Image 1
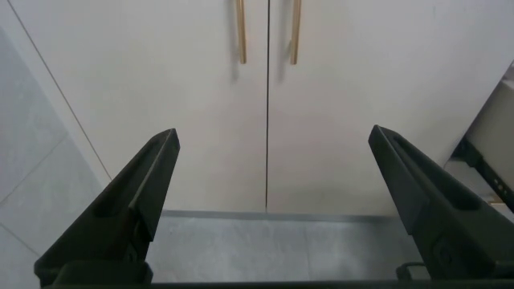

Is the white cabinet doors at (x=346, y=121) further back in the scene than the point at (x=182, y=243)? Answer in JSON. {"result": false}
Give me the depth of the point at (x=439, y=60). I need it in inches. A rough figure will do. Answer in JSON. {"result_in": 17}
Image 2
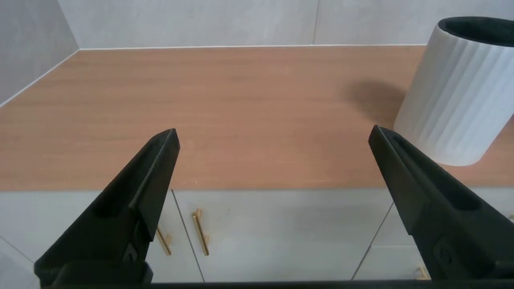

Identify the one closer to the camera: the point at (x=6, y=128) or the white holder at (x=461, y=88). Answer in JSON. {"result": "white holder at (x=461, y=88)"}
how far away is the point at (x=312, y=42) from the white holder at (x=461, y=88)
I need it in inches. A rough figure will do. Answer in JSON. {"result_in": 22}
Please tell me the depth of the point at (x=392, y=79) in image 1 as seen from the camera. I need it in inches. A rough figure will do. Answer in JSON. {"result_in": 18}
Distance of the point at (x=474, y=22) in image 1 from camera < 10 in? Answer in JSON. {"result": false}
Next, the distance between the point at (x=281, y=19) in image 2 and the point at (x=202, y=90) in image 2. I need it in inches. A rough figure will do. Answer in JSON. {"result_in": 15}
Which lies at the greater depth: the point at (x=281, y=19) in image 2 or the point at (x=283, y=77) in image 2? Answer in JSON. {"result": "point at (x=281, y=19) in image 2"}
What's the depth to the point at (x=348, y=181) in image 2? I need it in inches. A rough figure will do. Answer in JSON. {"result_in": 16}
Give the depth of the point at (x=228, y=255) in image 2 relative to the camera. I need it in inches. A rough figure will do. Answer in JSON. {"result_in": 24}
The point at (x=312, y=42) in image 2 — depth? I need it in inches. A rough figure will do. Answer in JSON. {"result_in": 33}
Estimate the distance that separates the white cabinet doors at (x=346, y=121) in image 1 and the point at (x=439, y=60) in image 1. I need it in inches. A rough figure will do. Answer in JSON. {"result_in": 7}
